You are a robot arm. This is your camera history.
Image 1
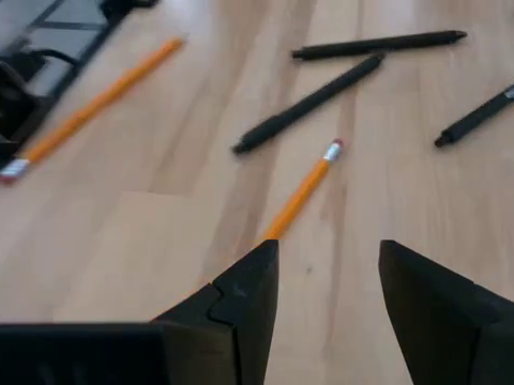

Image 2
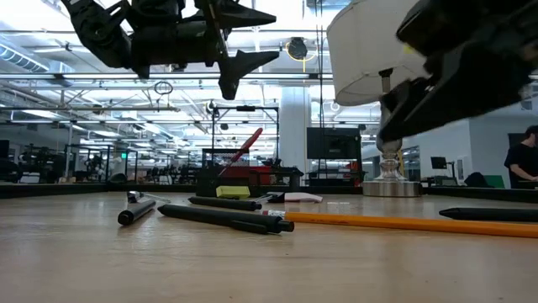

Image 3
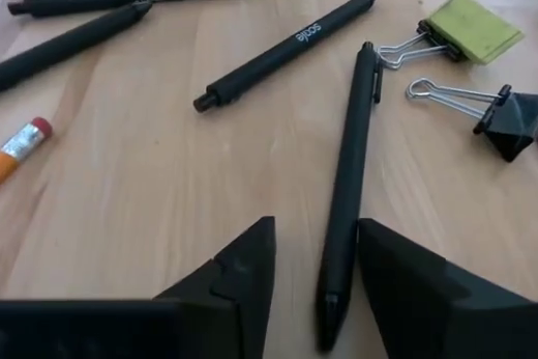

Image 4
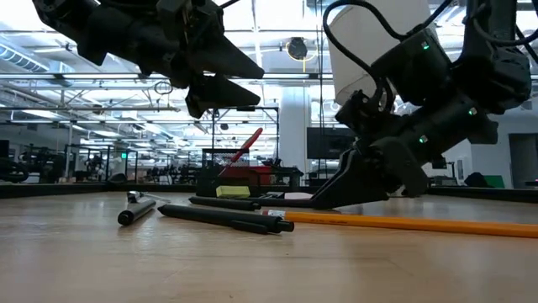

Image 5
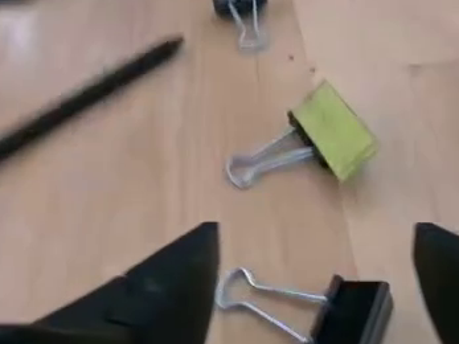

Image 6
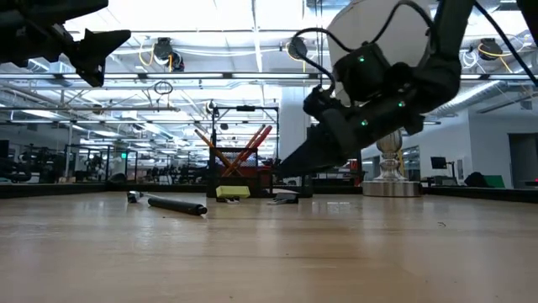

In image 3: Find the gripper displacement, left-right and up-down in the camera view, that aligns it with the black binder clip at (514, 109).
Jog 7.6 centimeters to the right and 3.5 centimeters up.

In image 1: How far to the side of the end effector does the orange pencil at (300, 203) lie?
Should be 0.8 centimeters to the left.

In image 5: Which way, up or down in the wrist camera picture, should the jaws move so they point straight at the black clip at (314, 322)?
Camera frame says down.

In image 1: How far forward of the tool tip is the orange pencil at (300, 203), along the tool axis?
Something like 9.3 centimeters.

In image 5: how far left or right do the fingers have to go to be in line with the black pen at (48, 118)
Close to 12.3 centimeters to the left.

